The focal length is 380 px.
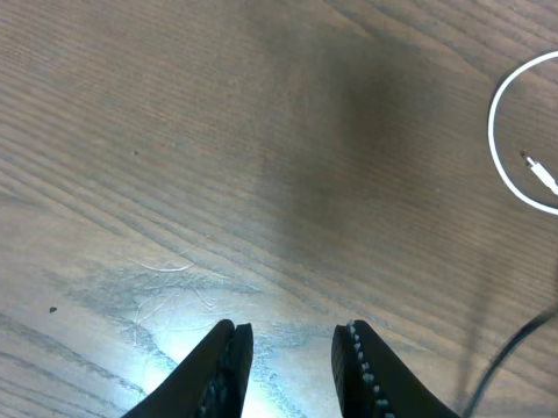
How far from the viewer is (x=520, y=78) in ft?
0.816

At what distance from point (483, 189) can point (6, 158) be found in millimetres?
299

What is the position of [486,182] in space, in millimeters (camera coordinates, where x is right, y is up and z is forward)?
(135, 17, 240)

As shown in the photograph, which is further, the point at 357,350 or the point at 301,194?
the point at 301,194

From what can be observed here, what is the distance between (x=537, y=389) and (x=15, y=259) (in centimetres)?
32.7

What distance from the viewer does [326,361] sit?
0.738 ft

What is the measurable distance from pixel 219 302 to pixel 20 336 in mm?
117

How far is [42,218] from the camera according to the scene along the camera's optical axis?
231 millimetres

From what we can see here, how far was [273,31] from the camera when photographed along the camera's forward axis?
0.816 feet

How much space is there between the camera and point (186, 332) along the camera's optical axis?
0.225 m

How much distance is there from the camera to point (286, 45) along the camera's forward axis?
0.248 m

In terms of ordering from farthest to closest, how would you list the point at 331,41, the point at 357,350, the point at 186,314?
the point at 331,41 > the point at 186,314 > the point at 357,350

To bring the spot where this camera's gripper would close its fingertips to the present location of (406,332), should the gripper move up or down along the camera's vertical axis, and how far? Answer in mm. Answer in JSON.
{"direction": "down", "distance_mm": 42}

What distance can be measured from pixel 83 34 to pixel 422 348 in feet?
0.958

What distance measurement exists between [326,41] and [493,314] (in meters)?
0.206

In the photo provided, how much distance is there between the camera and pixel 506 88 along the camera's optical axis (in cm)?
24.8

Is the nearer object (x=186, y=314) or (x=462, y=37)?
(x=186, y=314)

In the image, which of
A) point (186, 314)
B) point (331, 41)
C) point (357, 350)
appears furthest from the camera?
point (331, 41)

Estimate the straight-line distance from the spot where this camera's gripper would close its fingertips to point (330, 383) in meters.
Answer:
0.149

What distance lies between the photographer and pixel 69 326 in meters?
0.225

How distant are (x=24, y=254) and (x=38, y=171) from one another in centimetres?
5.1

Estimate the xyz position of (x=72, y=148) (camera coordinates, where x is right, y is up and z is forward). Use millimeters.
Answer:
(-127, 38, 236)

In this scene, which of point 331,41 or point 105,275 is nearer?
point 105,275

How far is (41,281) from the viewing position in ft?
0.746

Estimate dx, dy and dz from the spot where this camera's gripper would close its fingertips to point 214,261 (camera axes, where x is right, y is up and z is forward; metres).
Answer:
(-0.042, 0.002, 0.135)

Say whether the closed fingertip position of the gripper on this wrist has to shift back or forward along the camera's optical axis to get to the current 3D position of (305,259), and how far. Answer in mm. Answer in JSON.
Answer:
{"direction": "forward", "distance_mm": 137}

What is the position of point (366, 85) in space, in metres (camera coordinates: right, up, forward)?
(0.058, 0.081, 0.246)
